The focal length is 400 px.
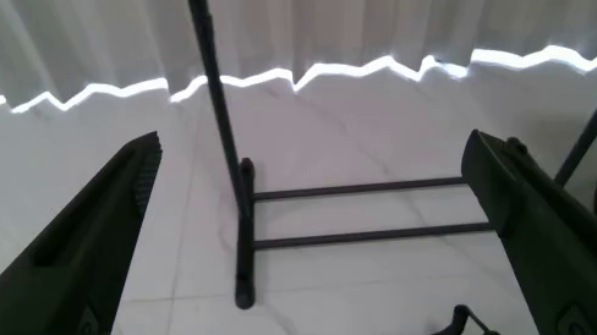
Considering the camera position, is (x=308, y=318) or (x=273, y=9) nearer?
(x=308, y=318)

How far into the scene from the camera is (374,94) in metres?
1.315

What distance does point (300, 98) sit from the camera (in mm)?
1312

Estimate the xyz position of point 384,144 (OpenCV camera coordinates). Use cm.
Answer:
(24.8, -6.6, 113.5)

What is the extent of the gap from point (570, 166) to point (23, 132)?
4.954 ft

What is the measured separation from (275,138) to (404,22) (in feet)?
1.905

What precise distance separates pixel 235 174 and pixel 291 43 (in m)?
0.680

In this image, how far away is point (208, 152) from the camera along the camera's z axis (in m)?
1.141

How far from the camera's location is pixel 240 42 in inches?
51.32

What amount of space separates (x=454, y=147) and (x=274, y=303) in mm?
659

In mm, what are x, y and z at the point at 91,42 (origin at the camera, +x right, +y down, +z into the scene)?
(-687, -418, 1266)

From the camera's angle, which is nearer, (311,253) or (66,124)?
(311,253)

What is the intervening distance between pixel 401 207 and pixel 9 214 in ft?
3.286

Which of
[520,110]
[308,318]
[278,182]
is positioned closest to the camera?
[308,318]

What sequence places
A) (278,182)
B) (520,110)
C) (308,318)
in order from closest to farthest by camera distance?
1. (308,318)
2. (278,182)
3. (520,110)

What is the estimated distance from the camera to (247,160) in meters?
1.055

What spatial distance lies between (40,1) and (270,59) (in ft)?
2.427

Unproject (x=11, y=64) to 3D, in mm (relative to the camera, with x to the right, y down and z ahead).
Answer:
(-948, -343, 1247)

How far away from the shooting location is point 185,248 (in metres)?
0.907

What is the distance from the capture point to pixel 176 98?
1346 mm

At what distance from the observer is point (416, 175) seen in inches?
41.25

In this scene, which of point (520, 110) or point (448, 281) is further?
point (520, 110)

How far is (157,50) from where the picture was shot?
49.54 inches
